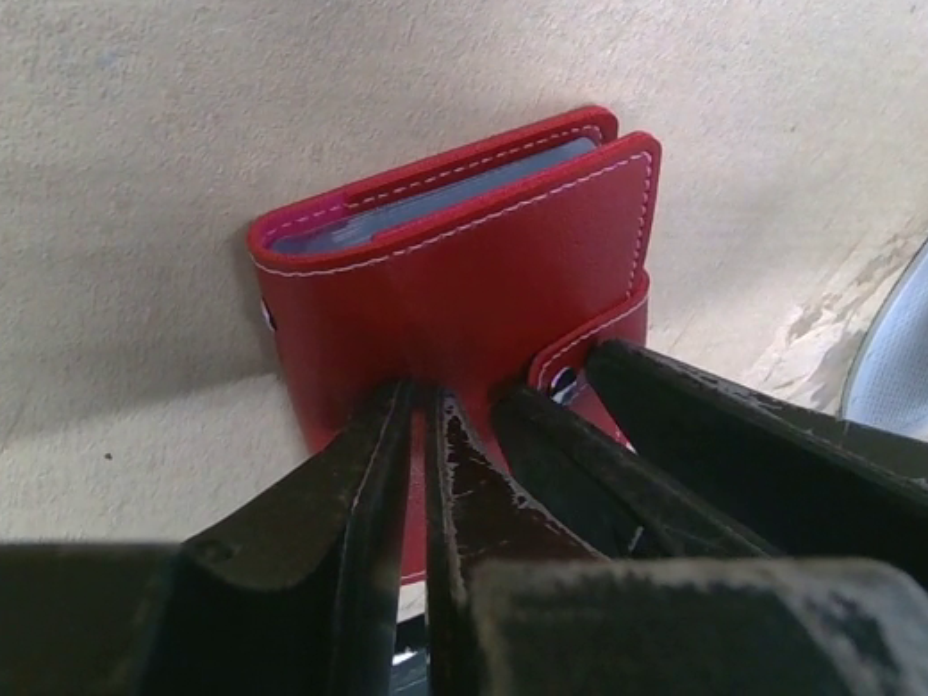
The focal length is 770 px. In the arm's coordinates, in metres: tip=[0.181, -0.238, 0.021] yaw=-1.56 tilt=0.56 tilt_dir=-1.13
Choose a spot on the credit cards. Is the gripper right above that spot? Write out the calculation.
Credit cards: pixel (438, 206)
Where the gripper would land: (377, 349)
Offset right in the image ≈ 0.009 m
Offset up in the image ≈ 0.036 m
Image right, in the arm's axes = (cos(yaw), sin(yaw)) = (cos(-1.56), sin(-1.56)) = (0.011, -1.000)
Image up, in the arm's axes = (-sin(yaw), cos(yaw)) = (1.000, 0.011)
Move = offset right · image right + offset up · image up = 0.009 · (0.011, -1.000) + 0.036 · (1.000, 0.011) = (0.036, -0.009) m
Target = tip + move = (0.181, -0.238) + (0.036, -0.009) = (0.217, -0.247) m
Distance to move = √(0.036² + (-0.009)²) = 0.037 m
Lined up (within 0.02 m)? 0.037 ≥ 0.02, so no
